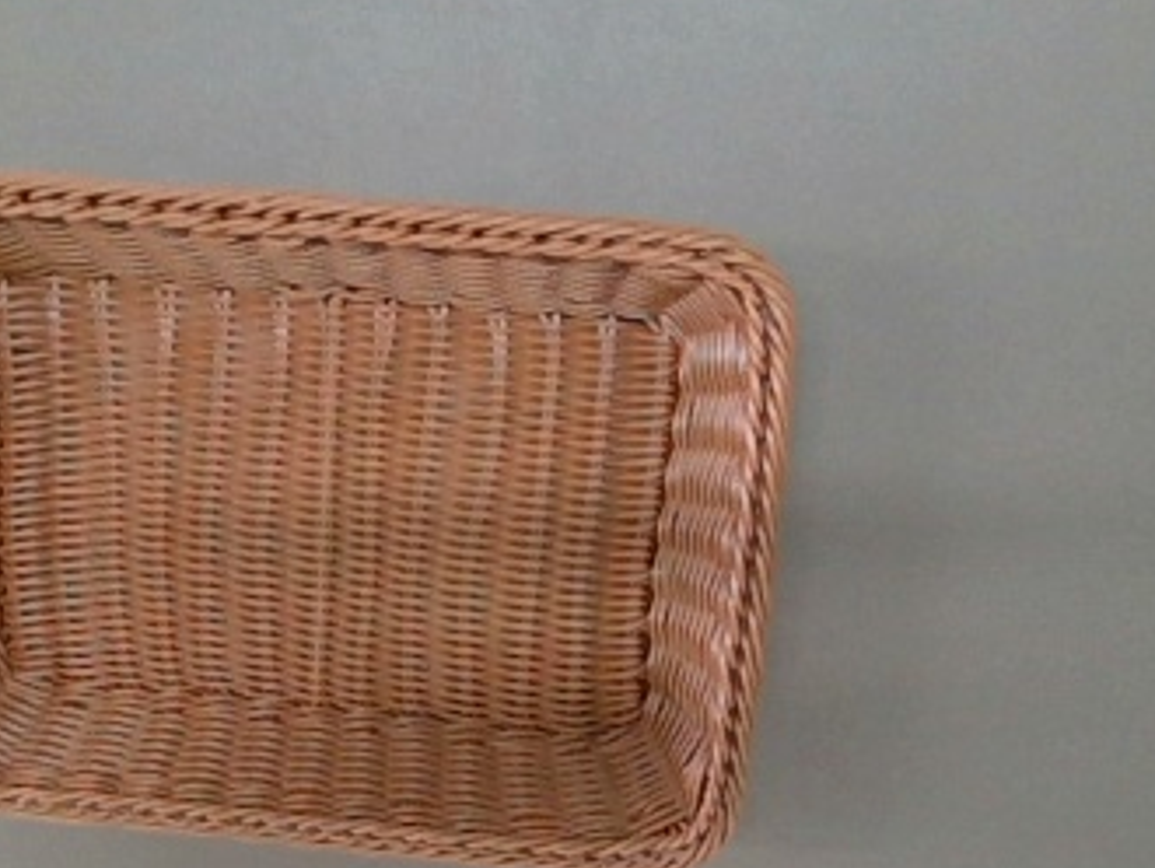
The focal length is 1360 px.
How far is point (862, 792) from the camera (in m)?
0.572
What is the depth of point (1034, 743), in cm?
56.2
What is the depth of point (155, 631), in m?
0.572
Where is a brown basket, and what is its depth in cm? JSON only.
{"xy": [302, 208], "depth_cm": 44.4}
